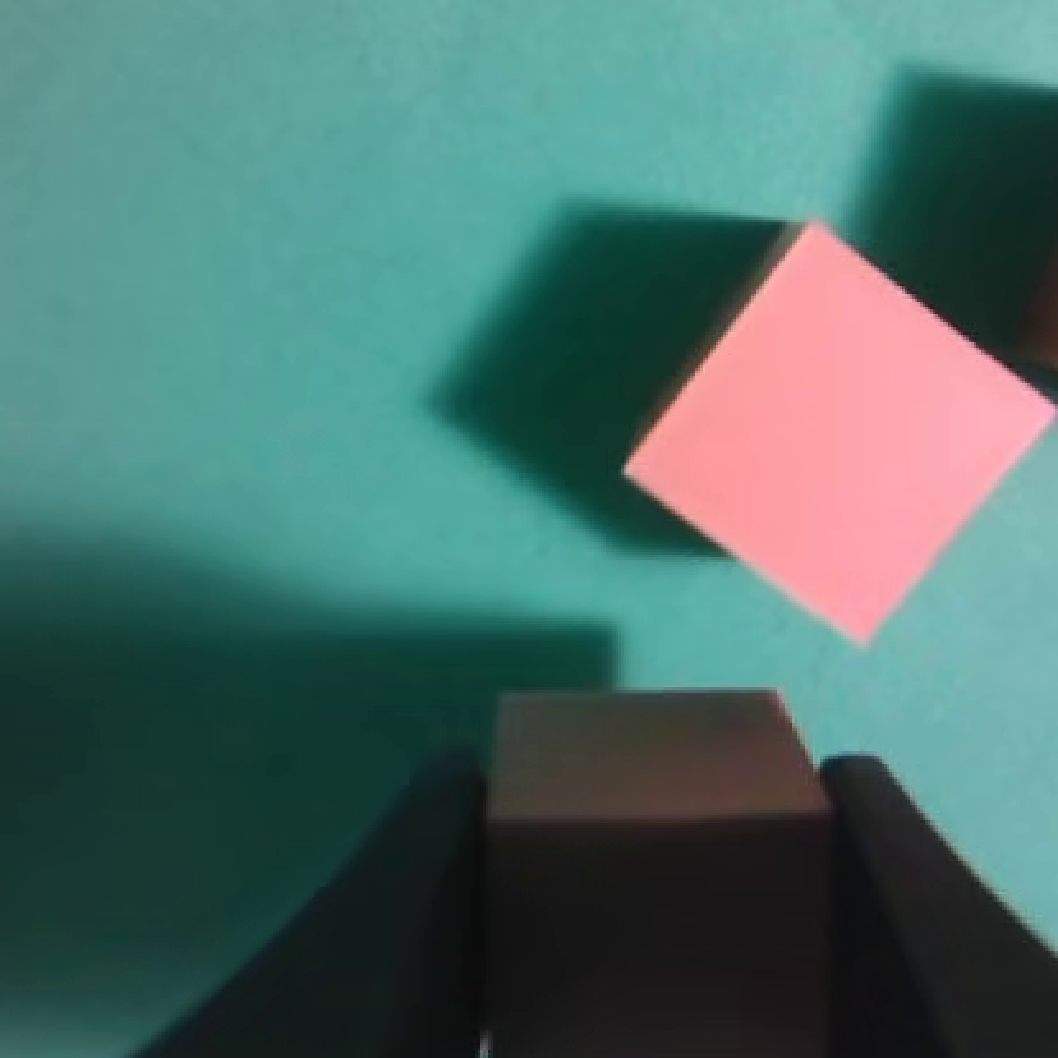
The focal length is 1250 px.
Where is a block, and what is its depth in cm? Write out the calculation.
Position in the image: (658, 875)
Edges: (488, 909), (825, 904)
Size in the image = sqrt((825 - 488)**2 + (909 - 904)**2) = 337 px
Real size ~ 2.8 cm
Depth = focal length * real size / size in the image = 1250 * 2.8 / 337 = 10.4 cm
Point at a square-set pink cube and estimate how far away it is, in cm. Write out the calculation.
Position in the image: (839, 430)
Edges: (713, 341), (957, 531)
Size in the image = sqrt((957 - 713)**2 + (531 - 341)**2) = 309 px
Real size ~ 3.1 cm
Depth = focal length * real size / size in the image = 1250 * 3.1 / 309 = 12.5 cm
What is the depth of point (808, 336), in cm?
12.2
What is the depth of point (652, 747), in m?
0.12
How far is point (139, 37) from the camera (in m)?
0.15
